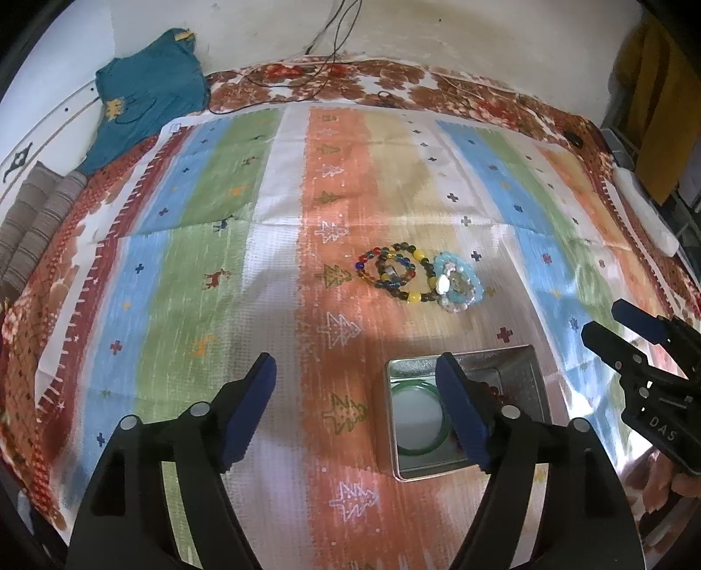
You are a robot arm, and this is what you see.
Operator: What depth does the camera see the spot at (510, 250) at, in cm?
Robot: About 34.0 cm from the camera.
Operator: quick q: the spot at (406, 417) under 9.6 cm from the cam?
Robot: no
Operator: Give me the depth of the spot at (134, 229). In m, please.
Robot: The spot at (134, 229) sits about 0.313 m away.
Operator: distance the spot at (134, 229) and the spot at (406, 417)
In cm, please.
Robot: Close to 45.9 cm.
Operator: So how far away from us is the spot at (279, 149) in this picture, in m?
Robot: 0.420 m or so.
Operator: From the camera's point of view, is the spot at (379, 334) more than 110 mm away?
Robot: yes
